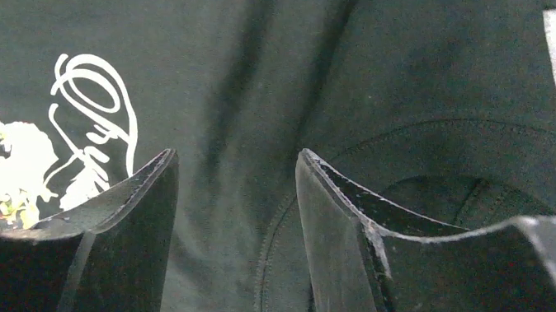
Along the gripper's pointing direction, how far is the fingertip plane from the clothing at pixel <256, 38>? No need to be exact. 0.06 m from the fingertips.
